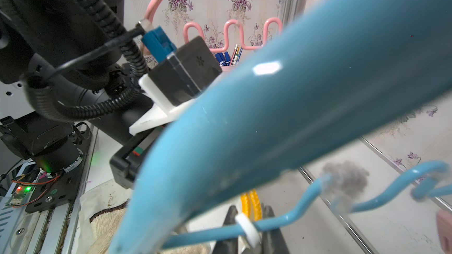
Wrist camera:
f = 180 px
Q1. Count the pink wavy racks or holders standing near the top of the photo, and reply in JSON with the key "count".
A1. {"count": 1}

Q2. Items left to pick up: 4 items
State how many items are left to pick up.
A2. There are 4 items left to pick up.

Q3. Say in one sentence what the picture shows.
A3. The picture shows a close-up of a glossy light-blue object in front of black robotic equipment, with a floral-patterned background.

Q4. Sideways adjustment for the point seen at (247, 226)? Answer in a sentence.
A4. The left-right offset of the point seen at (247, 226) with respect to the end effector is 1 mm to the left.

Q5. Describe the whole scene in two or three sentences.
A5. A blurry light-blue curved object crosses the view close to the camera, with a thinner wavy blue piece below it that has a grey fuzzy tuft on it. Black robotic equipment with cables and ribbed tubing is on the left, above a light-coloured surface. Behind it are a pink wavy object and a pale background with a floral pattern.

